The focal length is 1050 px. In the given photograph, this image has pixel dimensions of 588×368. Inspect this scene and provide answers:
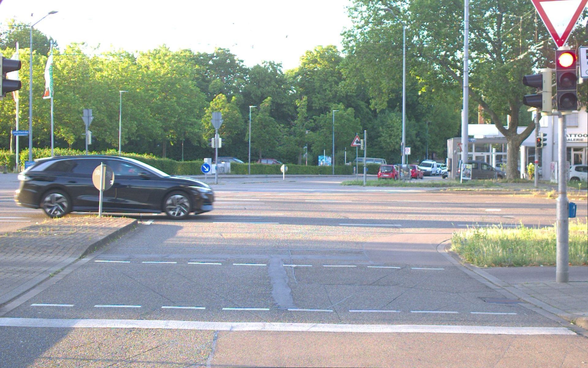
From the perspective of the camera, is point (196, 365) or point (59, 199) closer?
point (196, 365)

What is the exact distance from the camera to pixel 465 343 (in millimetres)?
9515

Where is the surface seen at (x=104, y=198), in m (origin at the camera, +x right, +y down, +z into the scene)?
(-4.63, 0.45, 25.85)

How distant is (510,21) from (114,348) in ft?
202

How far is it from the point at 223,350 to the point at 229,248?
9.75 m

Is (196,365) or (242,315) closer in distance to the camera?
(196,365)

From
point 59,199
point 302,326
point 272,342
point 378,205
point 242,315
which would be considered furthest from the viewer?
point 378,205

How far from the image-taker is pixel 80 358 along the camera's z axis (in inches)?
333

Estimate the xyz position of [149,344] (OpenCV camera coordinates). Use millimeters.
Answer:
(-1236, 1417, 9128)

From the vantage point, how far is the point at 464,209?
102ft

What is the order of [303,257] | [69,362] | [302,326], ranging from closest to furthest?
[69,362] < [302,326] < [303,257]

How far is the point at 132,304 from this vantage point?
1166 cm

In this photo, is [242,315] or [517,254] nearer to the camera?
[242,315]

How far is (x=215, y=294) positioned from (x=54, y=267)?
321 centimetres

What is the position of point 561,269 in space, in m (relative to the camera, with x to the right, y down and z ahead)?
(4.16, 1.37, 16.20)

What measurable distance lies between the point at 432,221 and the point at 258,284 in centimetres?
1333

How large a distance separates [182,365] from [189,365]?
0.07m

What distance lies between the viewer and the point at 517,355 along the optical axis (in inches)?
357

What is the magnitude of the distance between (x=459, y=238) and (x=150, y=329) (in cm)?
1305

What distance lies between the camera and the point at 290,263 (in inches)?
643

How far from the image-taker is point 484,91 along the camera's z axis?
65.9 metres

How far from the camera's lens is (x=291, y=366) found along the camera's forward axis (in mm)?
8398

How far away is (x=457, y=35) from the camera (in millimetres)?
63466
